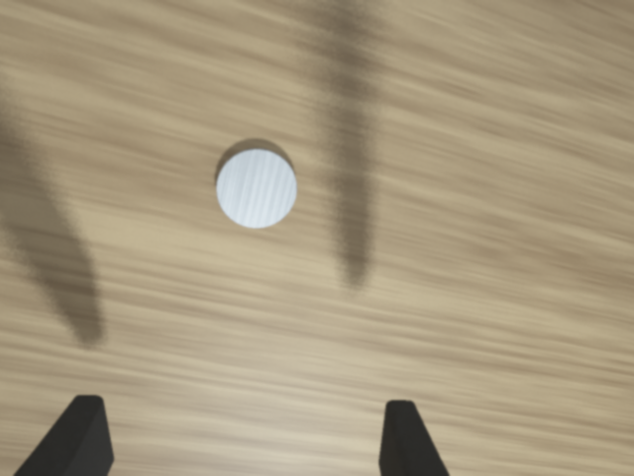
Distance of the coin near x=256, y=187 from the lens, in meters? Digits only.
0.115
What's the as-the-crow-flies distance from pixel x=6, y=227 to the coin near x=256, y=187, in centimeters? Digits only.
6.0
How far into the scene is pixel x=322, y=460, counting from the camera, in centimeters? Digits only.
15.0
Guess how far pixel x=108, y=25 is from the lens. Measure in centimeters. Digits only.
9.9
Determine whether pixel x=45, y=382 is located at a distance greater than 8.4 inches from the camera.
No.
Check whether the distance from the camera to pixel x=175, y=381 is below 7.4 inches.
Yes.
